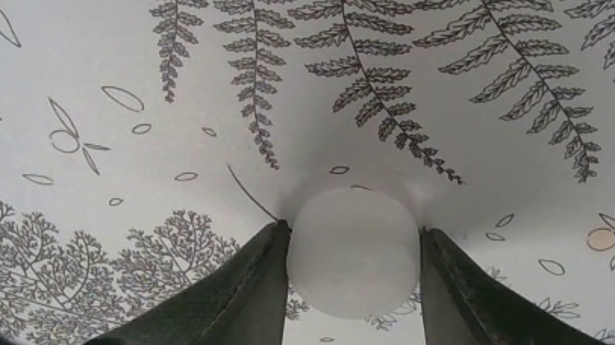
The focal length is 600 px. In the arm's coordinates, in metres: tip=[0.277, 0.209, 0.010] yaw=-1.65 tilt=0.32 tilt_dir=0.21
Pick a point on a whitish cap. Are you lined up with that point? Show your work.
Whitish cap: at (353, 259)
Where the gripper would land: (351, 237)
Error right in the image ≈ 0.001 m
Error up in the image ≈ 0.001 m
Image right, in the arm's axes = (cos(yaw), sin(yaw)) = (cos(-1.65), sin(-1.65)) = (-0.079, -0.997)
Image up, in the arm's axes = (-sin(yaw), cos(yaw)) = (0.997, -0.079)
Move = error right × image right + error up × image up = 0.001 × (-0.079, -0.997) + 0.001 × (0.997, -0.079) = (0.001, -0.001) m
New position = tip + move = (0.277, 0.209) + (0.001, -0.001) = (0.278, 0.208) m
Length of the move = √(0.001² + (-0.001)²) = 0.001 m
Lined up (within 0.02 m)? 0.001 < 0.02, so yes
